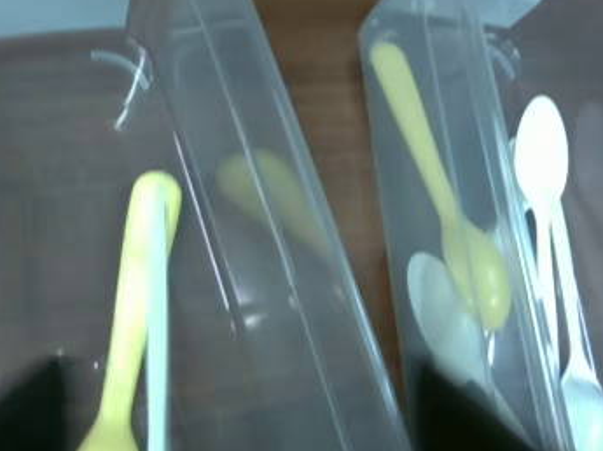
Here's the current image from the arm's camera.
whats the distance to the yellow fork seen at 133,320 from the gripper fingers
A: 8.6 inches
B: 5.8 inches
B
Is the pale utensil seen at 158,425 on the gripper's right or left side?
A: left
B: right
A
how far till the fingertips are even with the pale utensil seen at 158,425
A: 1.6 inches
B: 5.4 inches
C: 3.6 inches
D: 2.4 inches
C
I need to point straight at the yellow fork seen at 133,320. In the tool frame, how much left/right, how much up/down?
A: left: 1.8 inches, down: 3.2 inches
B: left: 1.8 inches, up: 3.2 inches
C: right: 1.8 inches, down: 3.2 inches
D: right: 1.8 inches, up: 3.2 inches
A
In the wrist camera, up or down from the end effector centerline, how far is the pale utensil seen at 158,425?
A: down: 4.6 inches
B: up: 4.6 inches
A
